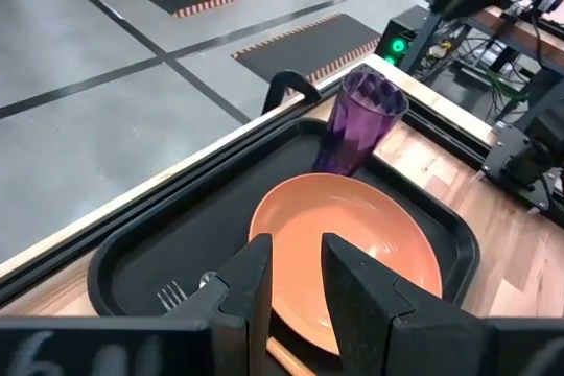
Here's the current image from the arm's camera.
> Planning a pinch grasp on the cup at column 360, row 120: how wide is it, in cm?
About 7.4 cm
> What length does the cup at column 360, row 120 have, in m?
About 0.145 m
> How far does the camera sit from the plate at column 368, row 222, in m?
About 0.490 m
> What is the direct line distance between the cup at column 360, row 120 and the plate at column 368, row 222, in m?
About 0.152 m
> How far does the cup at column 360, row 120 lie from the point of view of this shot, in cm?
About 42.7 cm
